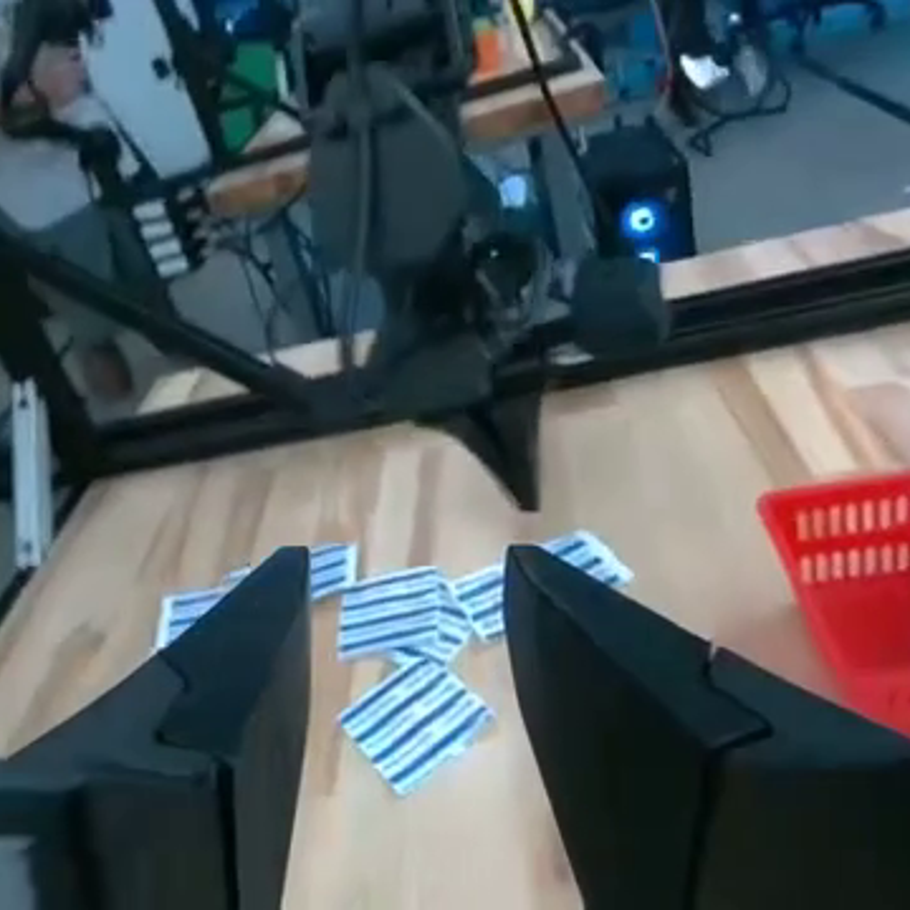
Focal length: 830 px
Prompt: In this wrist-camera shot, is the blue-striped packet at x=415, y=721 to the right or the left of the red basket at x=865, y=532?
Response: Left.

Prompt: From what you can see, is the blue-striped packet too wide to fit between fingers opened to 4 cm?
Response: Yes.

Prompt: In the image, should the blue-striped packet move up or down to reach the red basket at x=865, y=532?
Response: Up.

